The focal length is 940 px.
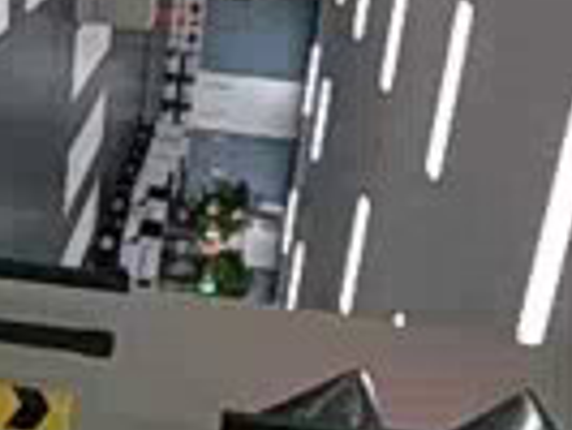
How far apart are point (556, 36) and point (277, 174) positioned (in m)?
10.082

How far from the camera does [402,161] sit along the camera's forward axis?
25.963ft

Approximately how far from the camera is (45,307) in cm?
308.0

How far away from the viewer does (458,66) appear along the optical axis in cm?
643.9

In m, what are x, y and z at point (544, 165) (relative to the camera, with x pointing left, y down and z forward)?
(-1.212, -0.252, 4.737)

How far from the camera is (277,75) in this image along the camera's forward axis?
14308mm

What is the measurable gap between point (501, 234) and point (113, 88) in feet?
16.795

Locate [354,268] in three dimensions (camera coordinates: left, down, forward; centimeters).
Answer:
(-61.0, 49.4, 921.4)

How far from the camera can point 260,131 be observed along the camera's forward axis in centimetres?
1453.9

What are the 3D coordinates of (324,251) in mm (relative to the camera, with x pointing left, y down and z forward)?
(-396, 403, 11106)

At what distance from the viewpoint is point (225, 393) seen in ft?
8.878

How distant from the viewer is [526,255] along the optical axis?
4.830 m

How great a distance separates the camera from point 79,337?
241.4 centimetres

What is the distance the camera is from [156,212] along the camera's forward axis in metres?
10.347
